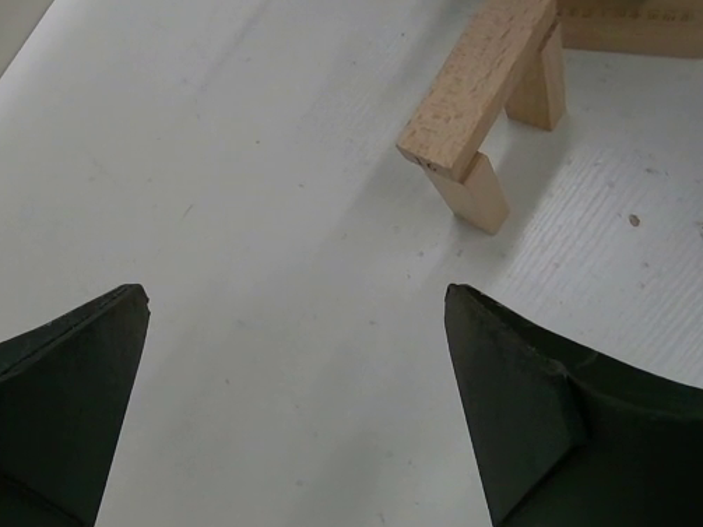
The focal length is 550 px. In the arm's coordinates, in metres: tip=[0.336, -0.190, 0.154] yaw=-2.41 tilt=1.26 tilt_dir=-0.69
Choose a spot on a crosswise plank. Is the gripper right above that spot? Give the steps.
Crosswise plank: pixel (502, 37)
Where the gripper would land: (427, 355)
Gap right in the picture ~ 0.060 m
Gap up in the picture ~ 0.100 m
Picture right, in the arm's axes = (cos(yaw), sin(yaw)) = (cos(-2.41), sin(-2.41)) = (-0.744, -0.668)
Picture up, in the arm's axes = (-sin(yaw), cos(yaw)) = (0.668, -0.744)
Move = gap right * picture right + gap up * picture up = 0.060 * (-0.744, -0.668) + 0.100 * (0.668, -0.744) = (0.022, -0.114) m
Goal = tip + move = (0.336, -0.190) + (0.022, -0.114) = (0.358, -0.304) m
Length of the move = sqrt(0.022**2 + (-0.114)**2) = 0.116 m
Lined up (within 0.02 m)? 0.116 >= 0.02, so no
